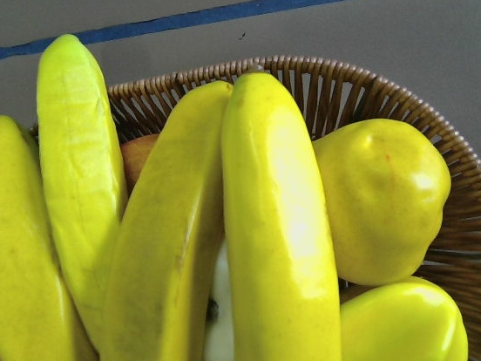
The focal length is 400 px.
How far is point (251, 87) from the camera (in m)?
0.174
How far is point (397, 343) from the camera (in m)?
0.169
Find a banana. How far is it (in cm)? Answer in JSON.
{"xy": [44, 346], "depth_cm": 17.4}
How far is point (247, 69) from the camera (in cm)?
21.6
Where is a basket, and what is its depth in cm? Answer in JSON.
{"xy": [470, 261], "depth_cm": 20.1}
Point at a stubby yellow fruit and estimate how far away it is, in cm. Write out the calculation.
Location: (386, 178)
Edge pixels: (374, 118), (404, 277)
Apparent span = sqrt((404 - 374)^2 + (277 - 118)^2) = 162 px
Real span: about 7.1 cm
Depth = focal length * real span / apparent span = 400 * 7.1 / 162 = 17.5 cm
